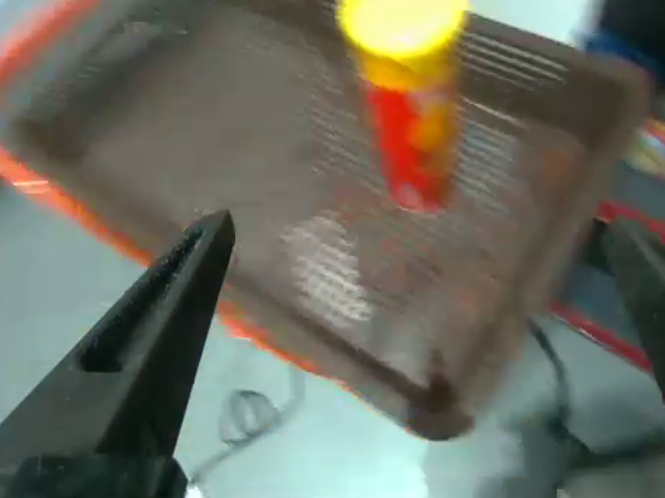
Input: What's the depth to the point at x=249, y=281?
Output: About 0.516 m.
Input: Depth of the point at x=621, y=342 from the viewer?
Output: Estimated at 1.029 m.
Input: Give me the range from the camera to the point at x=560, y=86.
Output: Somewhere near 0.459 m.
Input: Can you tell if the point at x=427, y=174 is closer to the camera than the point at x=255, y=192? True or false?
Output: true
